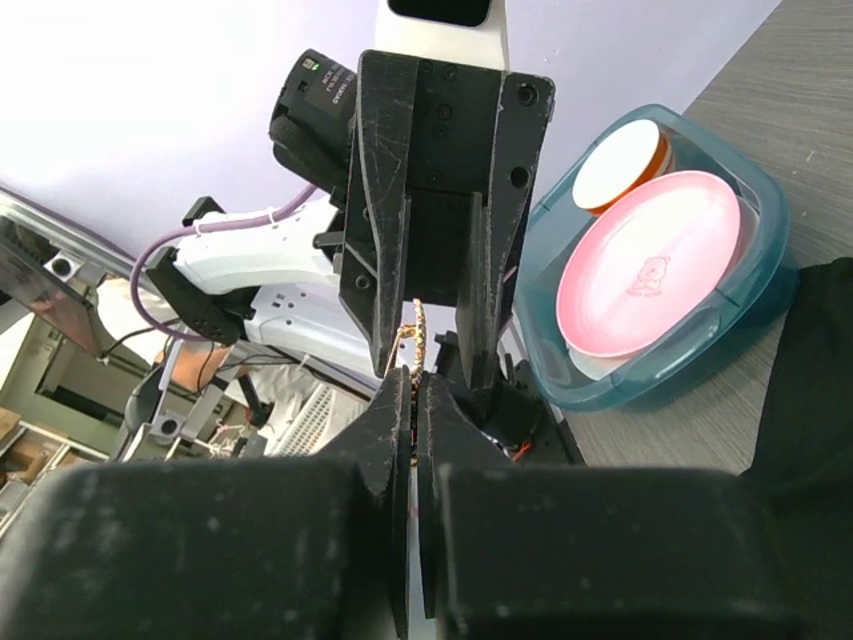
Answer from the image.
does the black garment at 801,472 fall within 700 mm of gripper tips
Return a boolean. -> true
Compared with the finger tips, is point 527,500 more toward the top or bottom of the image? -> bottom
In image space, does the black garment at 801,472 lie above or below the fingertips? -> below
